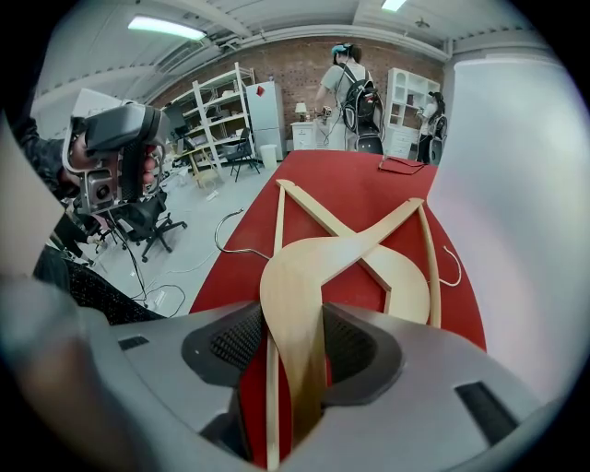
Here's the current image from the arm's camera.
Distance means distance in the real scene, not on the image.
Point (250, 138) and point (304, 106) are 1.33 m apart.
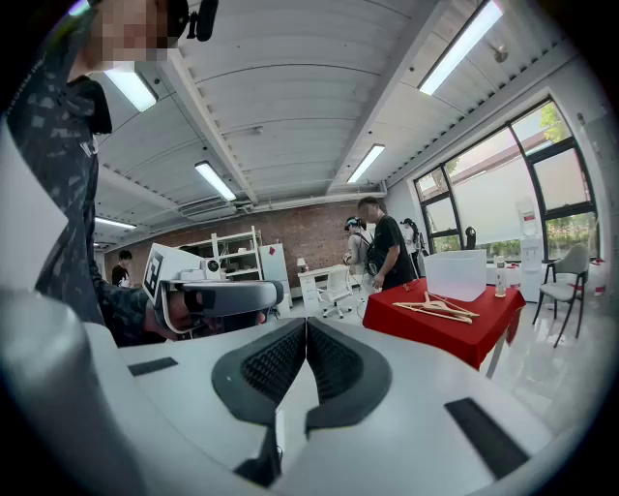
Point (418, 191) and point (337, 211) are 2.12 m apart.
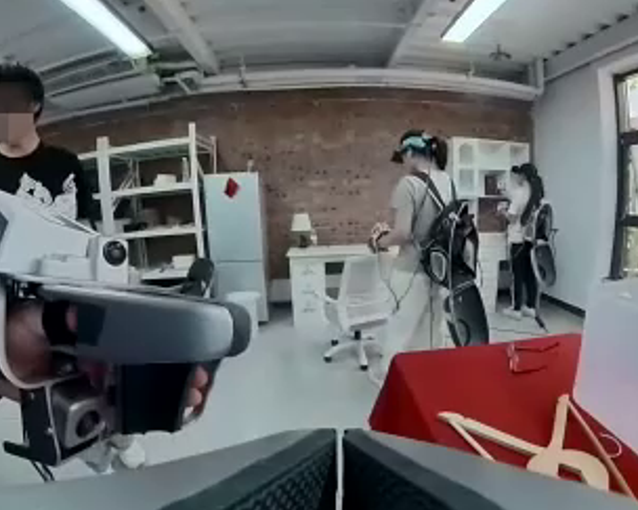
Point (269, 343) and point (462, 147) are 2.67 m apart.
